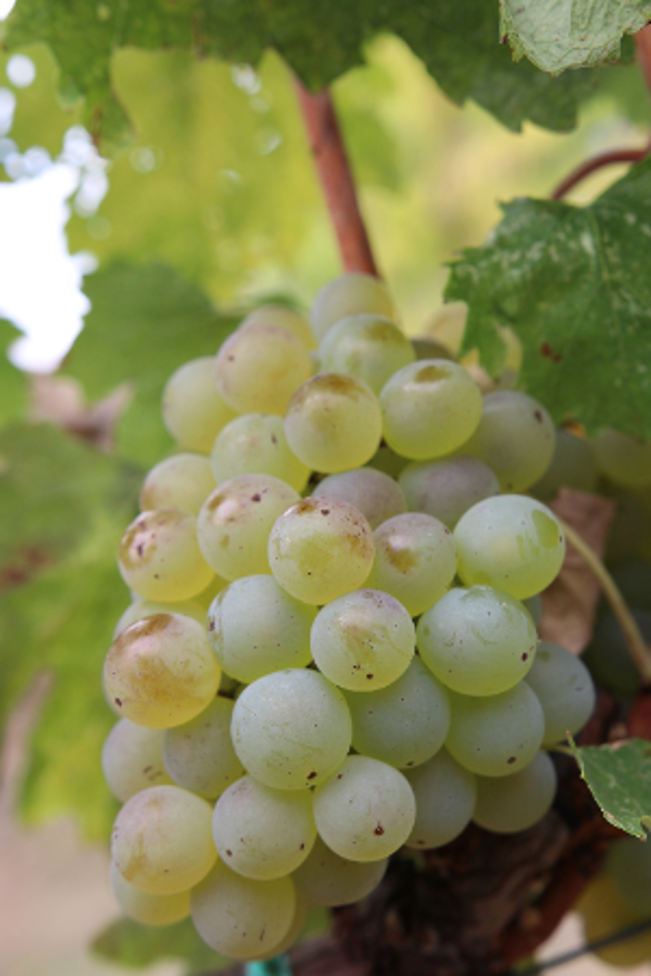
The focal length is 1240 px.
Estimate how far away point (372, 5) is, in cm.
22.8
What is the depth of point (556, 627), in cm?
20.7
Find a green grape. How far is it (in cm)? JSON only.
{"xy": [291, 729], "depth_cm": 16.8}
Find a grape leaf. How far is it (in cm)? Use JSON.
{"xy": [142, 345], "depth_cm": 27.6}
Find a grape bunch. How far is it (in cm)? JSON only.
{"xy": [330, 625], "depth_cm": 17.0}
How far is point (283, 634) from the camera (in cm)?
17.6
